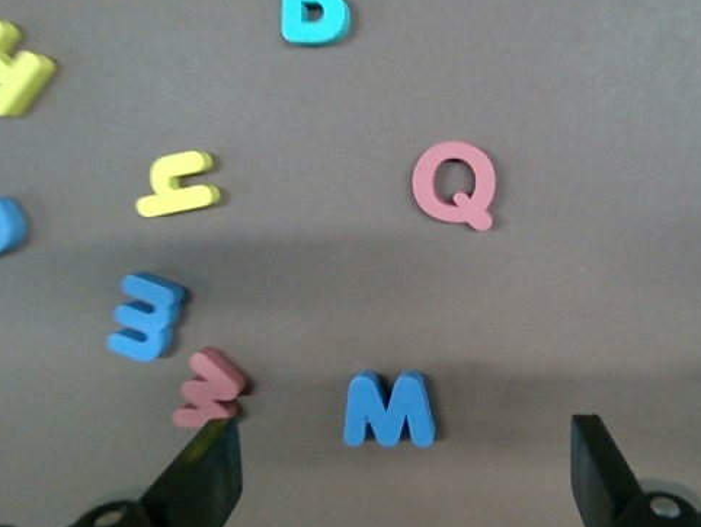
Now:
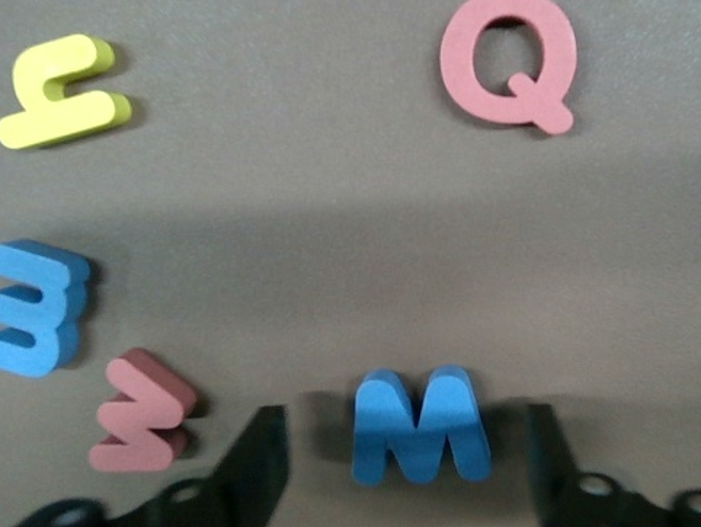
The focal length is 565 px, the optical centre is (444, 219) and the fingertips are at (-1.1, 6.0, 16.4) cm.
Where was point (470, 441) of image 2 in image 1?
[422, 420]
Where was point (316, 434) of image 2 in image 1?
[321, 409]
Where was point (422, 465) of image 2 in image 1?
[389, 434]
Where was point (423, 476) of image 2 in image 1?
[390, 442]
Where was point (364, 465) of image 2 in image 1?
[352, 432]
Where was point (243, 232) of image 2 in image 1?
[283, 275]
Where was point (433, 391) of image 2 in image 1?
[398, 386]
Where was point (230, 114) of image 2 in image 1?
[280, 202]
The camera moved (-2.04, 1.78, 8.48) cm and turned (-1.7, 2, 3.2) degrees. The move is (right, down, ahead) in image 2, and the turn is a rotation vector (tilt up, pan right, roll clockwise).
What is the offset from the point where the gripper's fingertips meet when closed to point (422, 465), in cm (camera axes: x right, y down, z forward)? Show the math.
In image 1: (389, 434)
Lens distortion: small
Corrected for the turn = (389, 434) rotated by (1.7, -2, -3.2) degrees = (381, 419)
Shift in y = 419 - 465 = -46 px
Pixels from centre = 419 - 219 = 200 px
Depth = (focal length × move down - pixels from centre × move ahead) / shift = (565 × 1.78 - 200 × 8.48) / (-46) = (1005.7 - 1696) / (-46) = -690.3 / (-46) = 15.0 cm
Right of the camera = (x - centre x) × depth / focal length = (422 - 444) × 15.0 / 565 = -0.6 cm
Down from the camera = (y - centre y) × depth / focal length = (465 - 219) × 15.0 / 565 = 6.5 cm
From the fingertips = (right, down, depth) - fingertips = (-0.6, 6.5, 15.0) - (-1.1, 6.0, 16.4) = (0.5, 0.5, -1.4) cm
Between the fingers? yes
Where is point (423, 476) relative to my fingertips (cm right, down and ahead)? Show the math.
In image 1: (390, 442)
Lens distortion: small
Corrected for the turn = (390, 442) rotated by (1.7, -2, -3.2) degrees = (383, 427)
Shift in y = 427 - 476 = -49 px
Pixels from centre = 427 - 219 = 208 px
Depth = (focal length × move down - pixels from centre × move ahead) / shift = (565 × 1.78 - 208 × 8.48) / (-49) = (1005.7 - 1763.84) / (-49) = -758.14 / (-49) = 15.5 cm
Right of the camera = (x - centre x) × depth / focal length = (423 - 444) × 15.5 / 565 = -0.6 cm
Down from the camera = (y - centre y) × depth / focal length = (476 - 219) × 15.5 / 565 = 7.1 cm
From the fingertips = (right, down, depth) - fingertips = (-0.6, 7.1, 15.5) - (-1.1, 6.0, 16.4) = (0.5, 1.1, -0.9) cm
Between the fingers? yes
